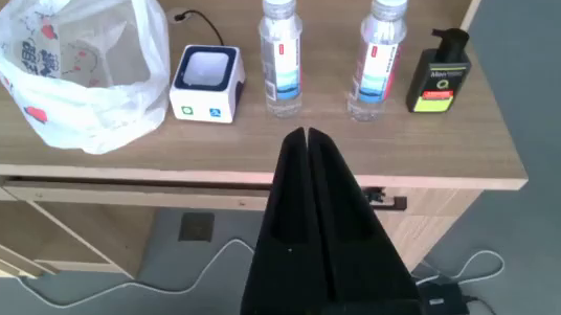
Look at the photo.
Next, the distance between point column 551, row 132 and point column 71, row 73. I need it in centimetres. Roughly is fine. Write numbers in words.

one hundred sixty-six centimetres

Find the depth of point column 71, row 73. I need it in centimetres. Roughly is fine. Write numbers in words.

sixty-one centimetres

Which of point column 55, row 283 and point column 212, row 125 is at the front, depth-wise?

point column 212, row 125

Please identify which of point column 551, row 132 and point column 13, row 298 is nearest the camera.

point column 13, row 298

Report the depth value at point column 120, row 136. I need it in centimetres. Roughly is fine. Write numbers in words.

fifty centimetres

